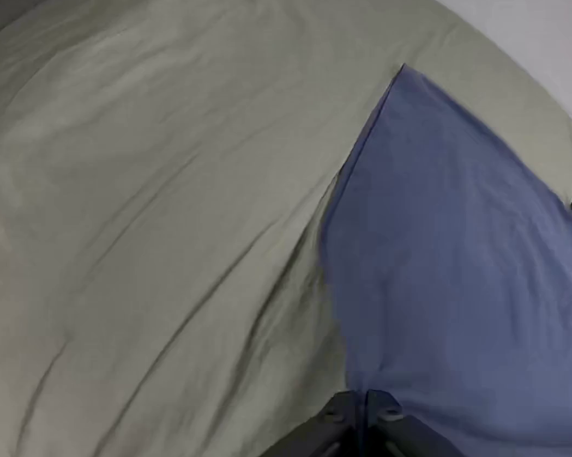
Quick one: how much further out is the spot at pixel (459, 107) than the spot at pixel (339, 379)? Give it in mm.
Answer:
Approximately 202 mm.
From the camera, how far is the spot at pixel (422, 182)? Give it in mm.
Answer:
Depth: 303 mm.
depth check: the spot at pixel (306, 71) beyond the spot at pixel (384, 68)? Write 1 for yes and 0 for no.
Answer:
0
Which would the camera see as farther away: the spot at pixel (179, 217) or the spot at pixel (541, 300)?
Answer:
The spot at pixel (541, 300), by depth.
